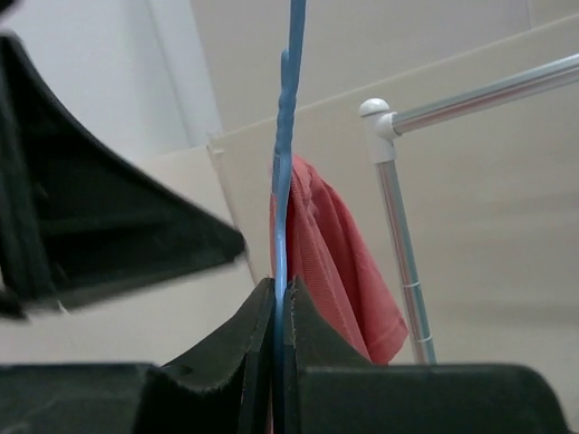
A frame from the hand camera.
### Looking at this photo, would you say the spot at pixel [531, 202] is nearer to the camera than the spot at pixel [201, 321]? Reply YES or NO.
YES

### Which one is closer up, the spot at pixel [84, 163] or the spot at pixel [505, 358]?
the spot at pixel [84, 163]

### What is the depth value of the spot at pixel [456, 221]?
0.671 m or so.

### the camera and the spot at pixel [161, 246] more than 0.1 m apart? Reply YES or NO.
YES

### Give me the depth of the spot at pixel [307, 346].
About 0.088 m.

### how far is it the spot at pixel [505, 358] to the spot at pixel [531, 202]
Around 0.249 m.

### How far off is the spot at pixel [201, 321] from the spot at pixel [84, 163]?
Looks like 0.785 m.

